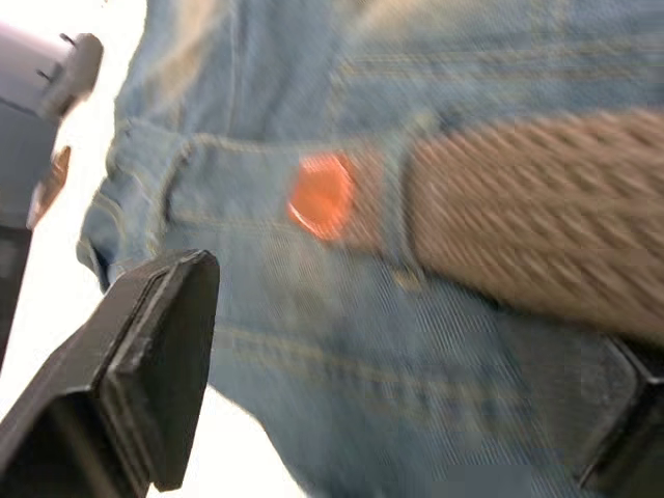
> Report the depth value at point 480,480. (in m)
0.097 metres
> distance from point 263,426 to point 480,480, in m?
0.089 metres
> How long would a straight line from point 472,378 to point 190,334 be, in m?
0.069 metres
> For the log: distance between point 200,291 and point 530,92, in m?
0.101 metres
